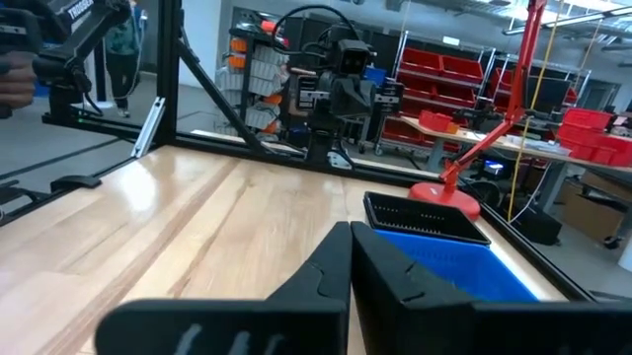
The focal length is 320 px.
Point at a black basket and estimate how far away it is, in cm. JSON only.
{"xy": [400, 215], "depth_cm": 50.0}
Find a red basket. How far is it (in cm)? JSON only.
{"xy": [461, 69], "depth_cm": 354.6}
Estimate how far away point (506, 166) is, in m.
3.485
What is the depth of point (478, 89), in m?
3.574
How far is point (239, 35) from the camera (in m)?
2.285
